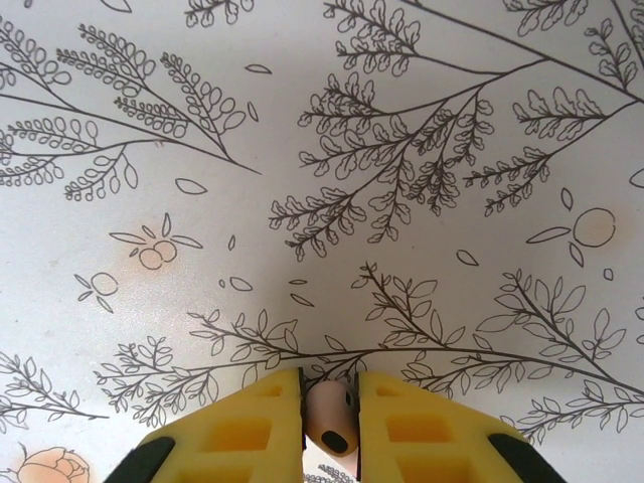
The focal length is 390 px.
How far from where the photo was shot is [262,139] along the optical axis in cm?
7.9

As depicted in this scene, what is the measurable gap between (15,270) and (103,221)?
0.079 feet

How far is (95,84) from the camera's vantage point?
76 mm

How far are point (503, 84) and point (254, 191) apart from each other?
2.12 inches

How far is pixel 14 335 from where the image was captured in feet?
0.299

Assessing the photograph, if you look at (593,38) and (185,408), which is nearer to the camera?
(593,38)

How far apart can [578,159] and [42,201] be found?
112mm

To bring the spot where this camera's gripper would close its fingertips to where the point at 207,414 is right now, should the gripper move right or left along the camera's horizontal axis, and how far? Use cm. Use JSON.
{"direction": "left", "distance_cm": 2.2}

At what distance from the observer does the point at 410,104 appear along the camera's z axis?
0.077 meters

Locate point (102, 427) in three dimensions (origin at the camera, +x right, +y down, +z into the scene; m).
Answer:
(-0.056, 0.047, 0.098)

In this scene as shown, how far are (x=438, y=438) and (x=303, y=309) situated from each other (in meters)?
0.037

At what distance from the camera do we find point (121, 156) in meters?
0.080

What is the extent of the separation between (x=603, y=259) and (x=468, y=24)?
2.27 inches

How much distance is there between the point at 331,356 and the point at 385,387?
16 millimetres

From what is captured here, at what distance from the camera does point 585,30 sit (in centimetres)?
7.4

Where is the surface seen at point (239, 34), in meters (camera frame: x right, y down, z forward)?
(-0.016, -0.039, 0.074)

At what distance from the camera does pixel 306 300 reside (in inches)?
3.48

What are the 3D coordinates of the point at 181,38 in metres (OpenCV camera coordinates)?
(-0.027, -0.039, 0.074)

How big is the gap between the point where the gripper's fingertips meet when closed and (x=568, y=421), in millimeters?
60

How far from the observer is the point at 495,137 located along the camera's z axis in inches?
3.10

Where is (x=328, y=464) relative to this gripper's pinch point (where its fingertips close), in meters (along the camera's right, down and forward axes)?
(0.000, 0.022, 0.007)

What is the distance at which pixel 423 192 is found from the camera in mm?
82

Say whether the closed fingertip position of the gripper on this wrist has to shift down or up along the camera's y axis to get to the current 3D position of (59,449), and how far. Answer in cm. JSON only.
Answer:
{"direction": "down", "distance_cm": 1.8}
